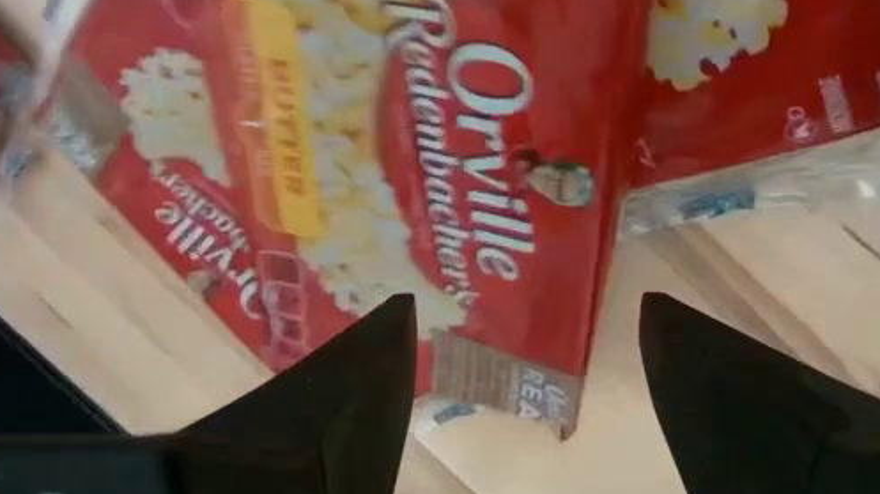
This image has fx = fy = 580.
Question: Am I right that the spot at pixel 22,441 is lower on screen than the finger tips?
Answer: Yes.

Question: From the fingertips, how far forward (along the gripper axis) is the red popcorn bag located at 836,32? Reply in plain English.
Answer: Measured along the approach axis, the fingertips are short of the red popcorn bag located at 836,32 by 5 mm.

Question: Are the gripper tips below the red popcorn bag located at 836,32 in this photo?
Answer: Yes.

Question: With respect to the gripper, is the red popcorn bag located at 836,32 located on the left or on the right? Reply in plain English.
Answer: In the photo, the red popcorn bag located at 836,32 is found to the right of the gripper.

